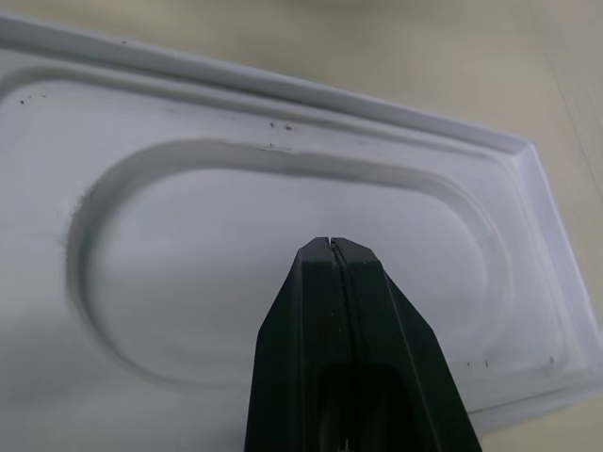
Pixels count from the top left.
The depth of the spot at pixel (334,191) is 11.7 centimetres.
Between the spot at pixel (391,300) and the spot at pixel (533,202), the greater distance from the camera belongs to the spot at pixel (533,202).
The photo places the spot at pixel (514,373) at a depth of 12.2 centimetres.
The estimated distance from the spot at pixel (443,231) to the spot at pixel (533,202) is 6.2 centimetres.
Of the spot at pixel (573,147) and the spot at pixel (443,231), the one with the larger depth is the spot at pixel (573,147).
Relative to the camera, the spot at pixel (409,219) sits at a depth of 12.7 centimetres.
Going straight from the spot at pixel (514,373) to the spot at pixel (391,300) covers 8.5 centimetres.
